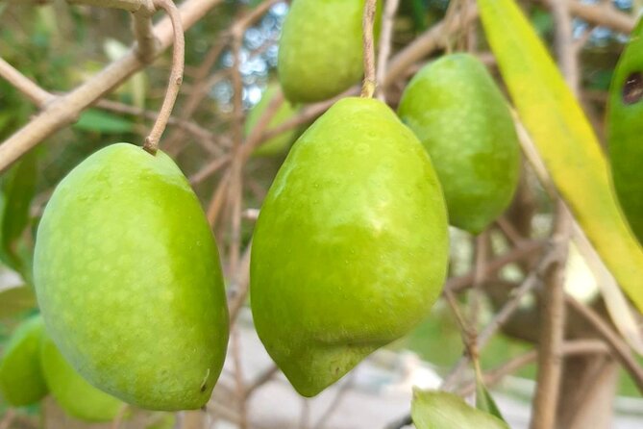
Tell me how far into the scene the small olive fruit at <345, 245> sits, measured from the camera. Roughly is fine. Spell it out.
eighty-two millimetres

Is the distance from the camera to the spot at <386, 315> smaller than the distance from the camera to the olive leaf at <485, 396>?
yes

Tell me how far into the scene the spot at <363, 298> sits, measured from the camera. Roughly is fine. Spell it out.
eighty-two millimetres

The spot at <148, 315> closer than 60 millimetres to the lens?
no

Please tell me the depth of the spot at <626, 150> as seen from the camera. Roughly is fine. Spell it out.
eighty-three millimetres

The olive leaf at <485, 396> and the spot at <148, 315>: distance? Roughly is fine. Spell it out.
forty-one millimetres

